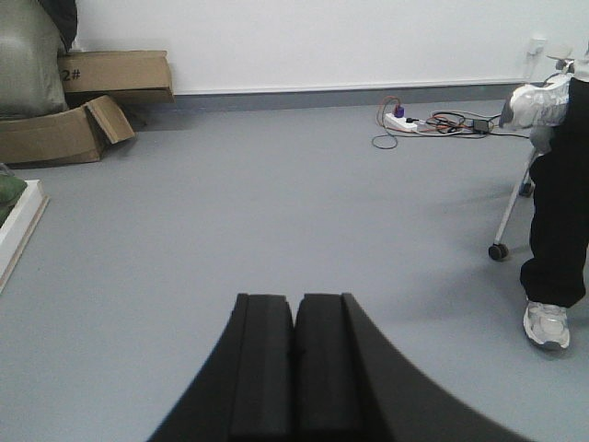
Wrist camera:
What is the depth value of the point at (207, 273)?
150.6cm
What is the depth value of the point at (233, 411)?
8.2cm
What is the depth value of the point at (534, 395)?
114.5cm
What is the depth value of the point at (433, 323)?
133.8cm
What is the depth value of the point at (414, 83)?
276.9cm
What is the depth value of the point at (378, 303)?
140.2cm
